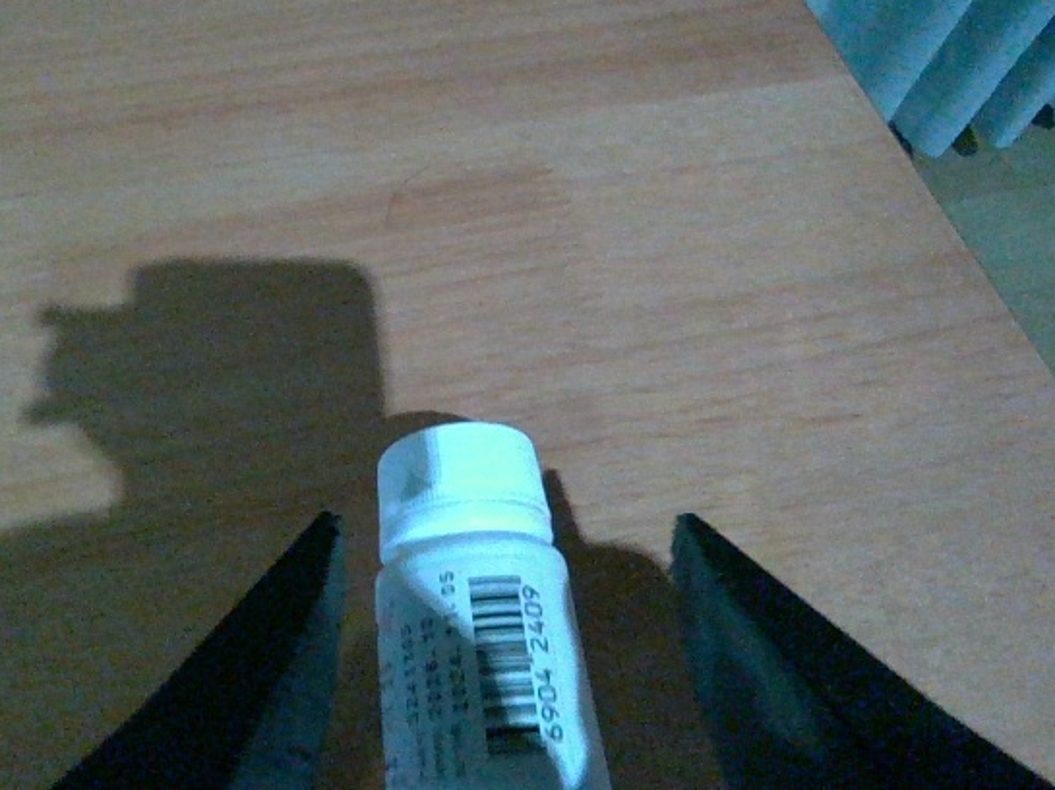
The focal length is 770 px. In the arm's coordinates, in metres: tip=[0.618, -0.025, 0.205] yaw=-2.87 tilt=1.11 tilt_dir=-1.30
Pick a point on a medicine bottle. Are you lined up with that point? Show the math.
Medicine bottle: pixel (469, 639)
Where the gripper would land, going straight down: (500, 542)
Error right in the picture ~ -0.004 m
Error up in the picture ~ -0.012 m
Picture right, in the arm's axes = (cos(yaw), sin(yaw)) = (cos(-2.87), sin(-2.87)) = (-0.963, -0.268)
Picture up, in the arm's axes = (-sin(yaw), cos(yaw)) = (0.268, -0.963)
Move = error right * picture right + error up * picture up = -0.004 * (-0.963, -0.268) + (-0.012) * (0.268, -0.963) = (0.001, 0.013) m
New position = tip + move = (0.618, -0.025) + (0.001, 0.013) = (0.619, -0.012) m
Distance to move = sqrt(0.001**2 + 0.013**2) = 0.013 m
Lined up (within 0.02 m)? 0.013 < 0.02, so yes
